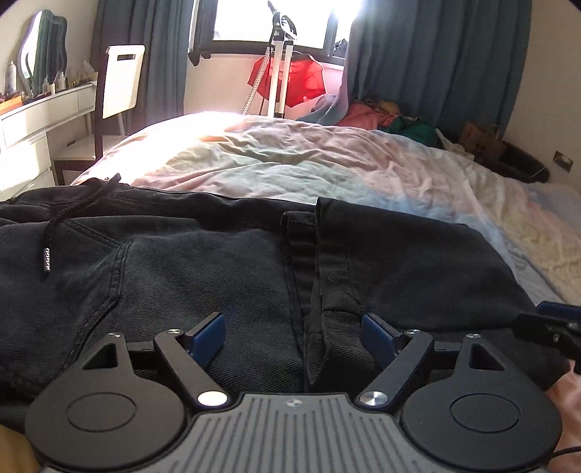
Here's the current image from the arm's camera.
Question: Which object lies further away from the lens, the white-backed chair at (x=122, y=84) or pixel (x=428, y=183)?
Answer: white-backed chair at (x=122, y=84)

